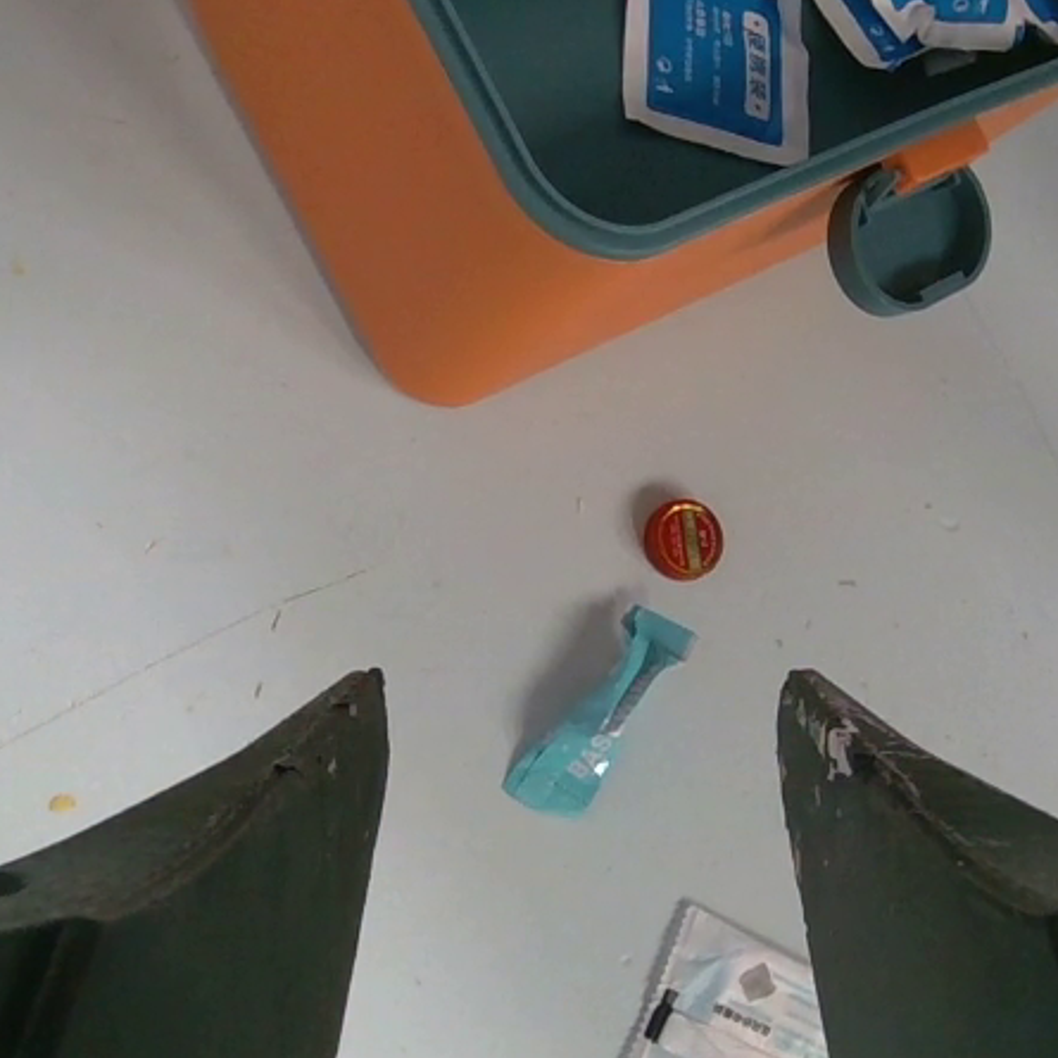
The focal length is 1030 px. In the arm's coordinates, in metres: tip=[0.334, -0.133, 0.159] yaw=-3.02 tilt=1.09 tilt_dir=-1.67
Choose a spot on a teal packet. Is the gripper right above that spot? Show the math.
Teal packet: at (557, 771)
Where the gripper would land: (376, 723)
Error right in the image ≈ 0.053 m
Error up in the image ≈ -0.013 m
Image right, in the arm's axes = (cos(yaw), sin(yaw)) = (cos(-3.02), sin(-3.02)) = (-0.993, -0.121)
Image up, in the arm's axes = (-sin(yaw), cos(yaw)) = (0.121, -0.993)
Move = error right × image right + error up × image up = 0.053 × (-0.993, -0.121) + (-0.013) × (0.121, -0.993) = (-0.054, 0.006) m
New position = tip + move = (0.334, -0.133) + (-0.054, 0.006) = (0.280, -0.127) m
Length of the move = √((-0.054)² + 0.006²) = 0.054 m
Lined up (within 0.02 m)? 0.054 ≥ 0.02, so no
